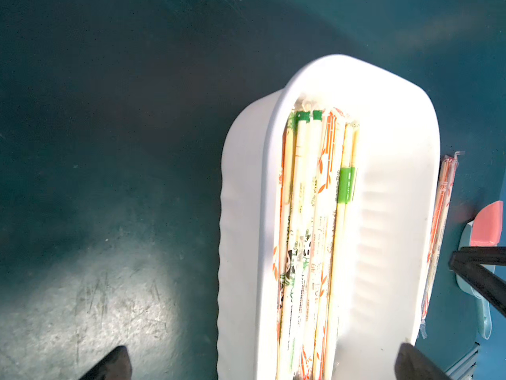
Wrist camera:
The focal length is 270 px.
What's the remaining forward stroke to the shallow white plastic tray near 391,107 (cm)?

11.4 centimeters

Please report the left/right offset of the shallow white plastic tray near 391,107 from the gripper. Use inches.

3.3 inches right

